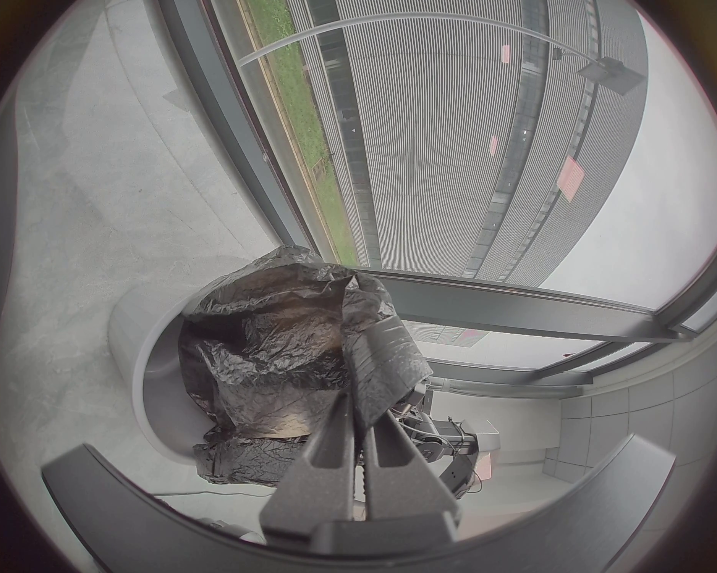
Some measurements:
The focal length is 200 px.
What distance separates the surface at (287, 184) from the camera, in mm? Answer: Around 502 mm.
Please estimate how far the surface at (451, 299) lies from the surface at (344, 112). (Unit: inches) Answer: Around 26.0 in.
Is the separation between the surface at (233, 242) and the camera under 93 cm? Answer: Yep.
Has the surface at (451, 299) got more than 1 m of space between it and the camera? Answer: Nope.
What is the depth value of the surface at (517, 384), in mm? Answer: Around 1810 mm.
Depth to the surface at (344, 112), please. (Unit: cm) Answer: Around 31.8 cm.
